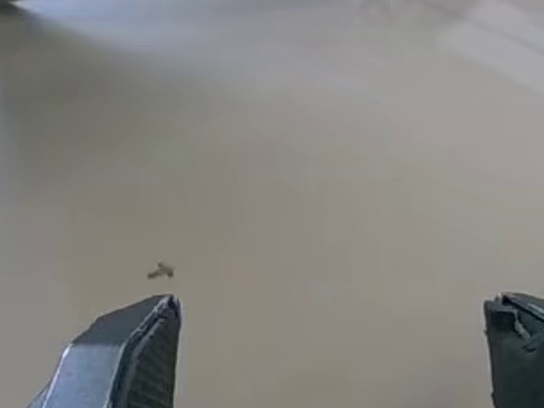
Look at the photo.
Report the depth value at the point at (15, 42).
36.1 cm
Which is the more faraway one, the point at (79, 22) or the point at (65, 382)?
the point at (79, 22)
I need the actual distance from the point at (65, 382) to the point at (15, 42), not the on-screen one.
32.5 cm
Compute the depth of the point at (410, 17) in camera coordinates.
38.4 cm
